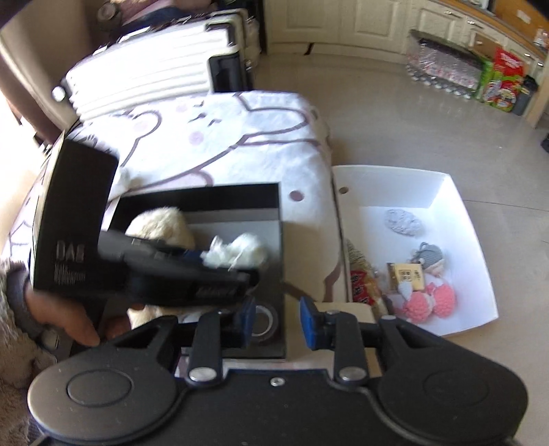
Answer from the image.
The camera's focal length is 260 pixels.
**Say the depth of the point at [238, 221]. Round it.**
~32 cm

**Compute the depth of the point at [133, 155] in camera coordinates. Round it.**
~42 cm

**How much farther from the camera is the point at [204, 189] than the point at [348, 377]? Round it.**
~22 cm

